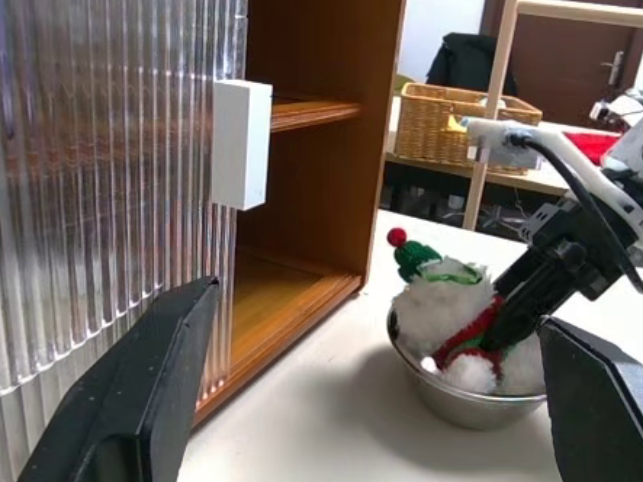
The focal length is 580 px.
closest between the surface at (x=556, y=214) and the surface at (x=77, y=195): the surface at (x=77, y=195)
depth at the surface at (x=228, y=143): 0.236 metres
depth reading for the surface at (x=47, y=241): 0.183 metres
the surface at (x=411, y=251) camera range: 0.393 metres
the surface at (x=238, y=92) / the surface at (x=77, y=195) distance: 0.075 metres
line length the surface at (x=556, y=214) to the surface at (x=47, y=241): 0.274 metres
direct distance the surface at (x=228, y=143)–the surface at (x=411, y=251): 0.192 metres
